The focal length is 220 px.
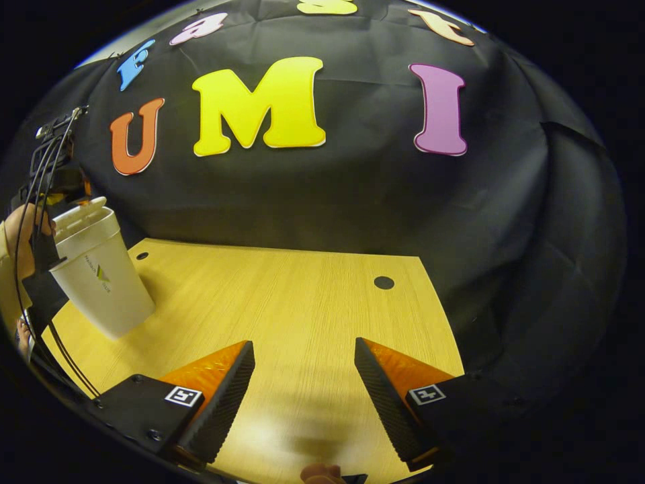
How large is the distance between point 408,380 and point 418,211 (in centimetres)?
50.9

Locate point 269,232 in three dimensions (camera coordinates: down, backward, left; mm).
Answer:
(-31, -613, 154)

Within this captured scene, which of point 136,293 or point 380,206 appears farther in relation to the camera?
point 380,206

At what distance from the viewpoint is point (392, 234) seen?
1.888 ft

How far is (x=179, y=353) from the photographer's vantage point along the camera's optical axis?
0.290m

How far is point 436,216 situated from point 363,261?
25.3 centimetres

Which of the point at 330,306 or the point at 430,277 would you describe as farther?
the point at 430,277

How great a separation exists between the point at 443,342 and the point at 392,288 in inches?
7.97

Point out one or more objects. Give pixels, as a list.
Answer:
- bin (99, 276)

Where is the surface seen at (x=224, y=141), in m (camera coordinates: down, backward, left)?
(-0.297, -0.450, 0.246)

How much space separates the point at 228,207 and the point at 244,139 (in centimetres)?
22.5

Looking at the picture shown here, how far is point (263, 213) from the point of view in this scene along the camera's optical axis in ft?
1.865

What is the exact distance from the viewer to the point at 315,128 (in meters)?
0.422

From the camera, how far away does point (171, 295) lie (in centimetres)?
43.5

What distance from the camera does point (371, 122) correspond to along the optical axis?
399 mm

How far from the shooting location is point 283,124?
422 millimetres

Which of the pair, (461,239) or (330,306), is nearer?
(330,306)

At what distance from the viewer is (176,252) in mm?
620
